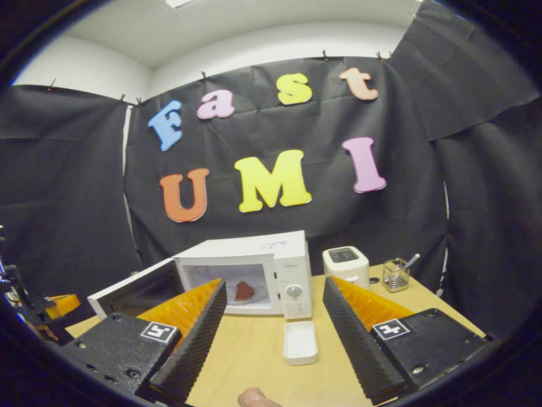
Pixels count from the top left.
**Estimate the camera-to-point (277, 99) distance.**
The distance from the camera to point (277, 99) is 94.1 centimeters.

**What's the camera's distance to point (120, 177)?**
Point (120, 177) lies at roughly 97.8 centimeters from the camera.

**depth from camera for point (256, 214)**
Seen from the camera, point (256, 214) lies at a depth of 96.0 centimeters.

